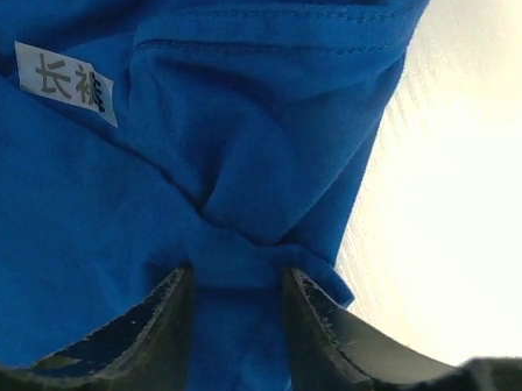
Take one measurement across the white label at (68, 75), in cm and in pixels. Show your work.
Physical size ~ 1.6 cm
Edges: (59, 101), (75, 60)
Apparent size = sqrt((75 - 59)**2 + (101 - 60)**2) = 44 px
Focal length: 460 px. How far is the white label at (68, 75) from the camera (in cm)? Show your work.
Distance = focal length * physical size / apparent size = 460 * 1.6 / 44 = 16.7 cm
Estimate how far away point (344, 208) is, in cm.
15.0
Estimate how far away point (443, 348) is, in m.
0.168
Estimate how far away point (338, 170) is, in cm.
14.0
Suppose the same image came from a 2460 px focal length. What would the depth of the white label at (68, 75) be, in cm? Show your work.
Distance = focal length * physical size / apparent size = 2460 * 1.6 / 44 = 89.5 cm
